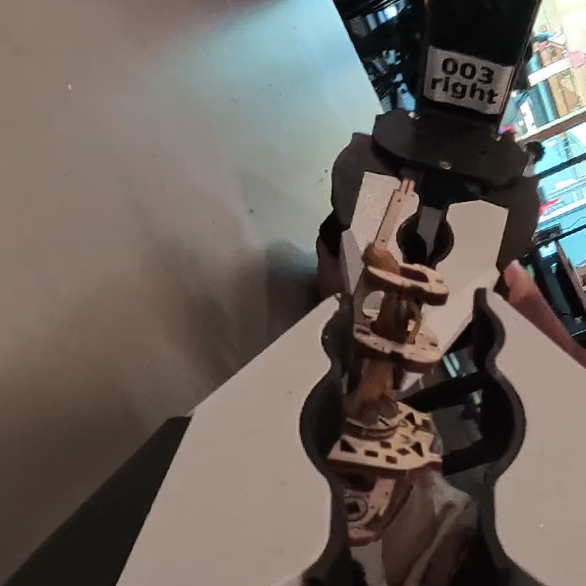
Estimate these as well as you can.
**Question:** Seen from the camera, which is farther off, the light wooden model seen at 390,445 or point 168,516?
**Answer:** the light wooden model seen at 390,445

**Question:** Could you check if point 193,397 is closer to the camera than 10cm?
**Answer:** no

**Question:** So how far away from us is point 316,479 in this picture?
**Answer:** 8.1cm

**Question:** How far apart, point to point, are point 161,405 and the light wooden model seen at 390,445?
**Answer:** 6.2cm

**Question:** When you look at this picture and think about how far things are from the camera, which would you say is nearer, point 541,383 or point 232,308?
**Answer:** point 541,383

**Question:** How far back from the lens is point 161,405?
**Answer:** 16.0cm

